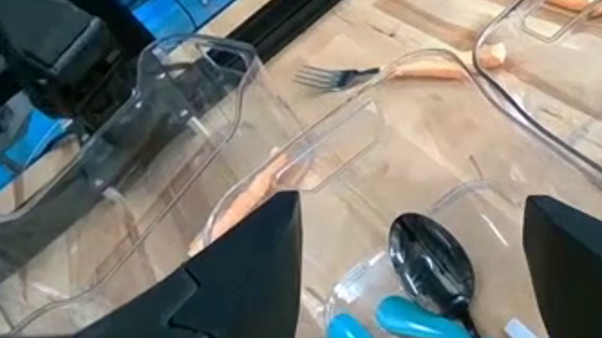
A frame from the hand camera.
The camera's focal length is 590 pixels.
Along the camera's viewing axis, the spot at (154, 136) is 62cm out.
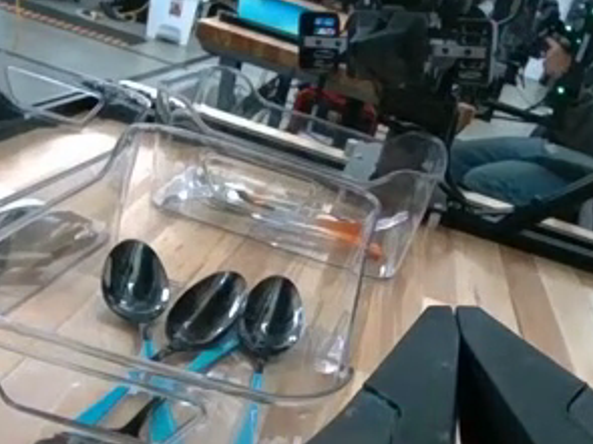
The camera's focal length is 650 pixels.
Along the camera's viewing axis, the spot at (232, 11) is 201cm out.
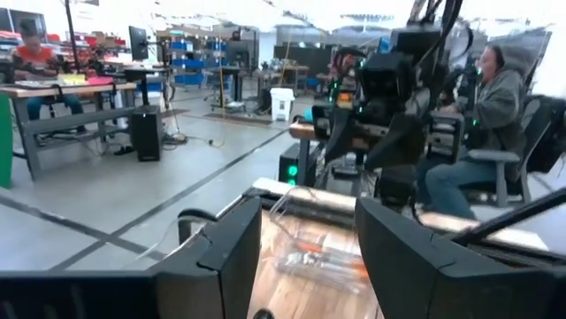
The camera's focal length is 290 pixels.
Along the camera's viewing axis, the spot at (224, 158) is 370cm out.
